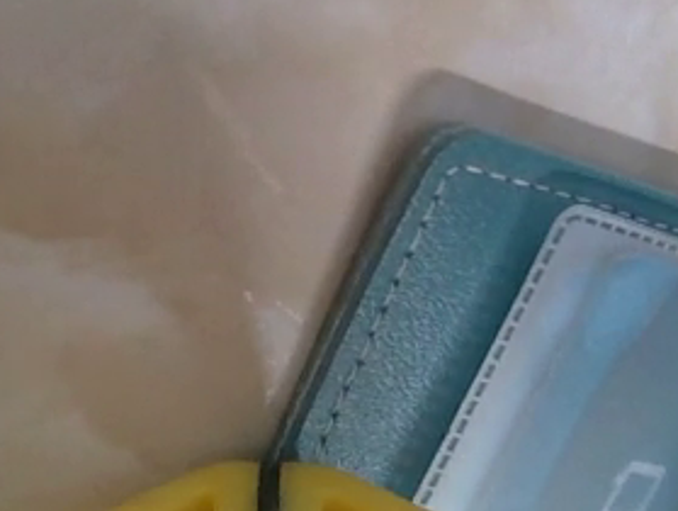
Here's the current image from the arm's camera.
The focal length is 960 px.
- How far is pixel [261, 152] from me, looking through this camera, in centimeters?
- I'd estimate 8.2 centimeters.
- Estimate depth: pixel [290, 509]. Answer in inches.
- The depth is 3.2 inches.
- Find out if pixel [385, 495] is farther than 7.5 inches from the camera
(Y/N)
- N
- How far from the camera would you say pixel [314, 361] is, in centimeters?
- Its depth is about 9.5 centimeters.
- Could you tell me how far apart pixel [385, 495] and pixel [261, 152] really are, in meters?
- Somewhere around 0.031 meters.
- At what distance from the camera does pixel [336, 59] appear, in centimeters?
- 8.1 centimeters.
